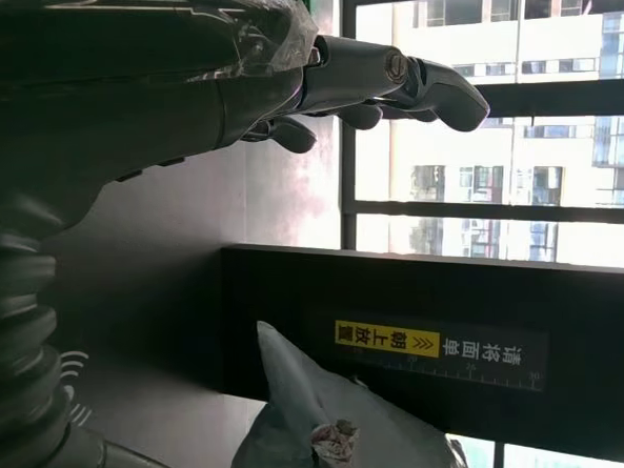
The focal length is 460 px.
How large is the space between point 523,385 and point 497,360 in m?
0.027

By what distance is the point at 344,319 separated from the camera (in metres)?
0.388

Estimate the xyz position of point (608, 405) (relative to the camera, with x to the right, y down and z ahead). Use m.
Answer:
(0.217, 0.126, 0.307)

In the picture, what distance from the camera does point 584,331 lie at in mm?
310

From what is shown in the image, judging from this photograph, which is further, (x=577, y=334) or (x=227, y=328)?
(x=227, y=328)

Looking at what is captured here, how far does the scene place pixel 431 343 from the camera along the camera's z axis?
0.358 meters

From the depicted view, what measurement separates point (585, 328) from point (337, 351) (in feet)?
0.652

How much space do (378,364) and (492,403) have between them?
0.097 meters

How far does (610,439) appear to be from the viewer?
1.009 ft

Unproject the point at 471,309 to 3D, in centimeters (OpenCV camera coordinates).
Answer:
(12.5, 5.9, 34.3)

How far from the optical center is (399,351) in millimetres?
371

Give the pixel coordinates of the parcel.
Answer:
[331, 435]

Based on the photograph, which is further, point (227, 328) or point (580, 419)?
point (227, 328)

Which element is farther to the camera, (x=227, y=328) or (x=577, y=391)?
(x=227, y=328)

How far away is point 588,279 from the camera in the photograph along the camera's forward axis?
12.05 inches

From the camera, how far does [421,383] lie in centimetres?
36.6

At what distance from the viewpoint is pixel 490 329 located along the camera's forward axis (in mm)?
338

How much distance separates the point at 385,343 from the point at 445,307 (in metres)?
0.060
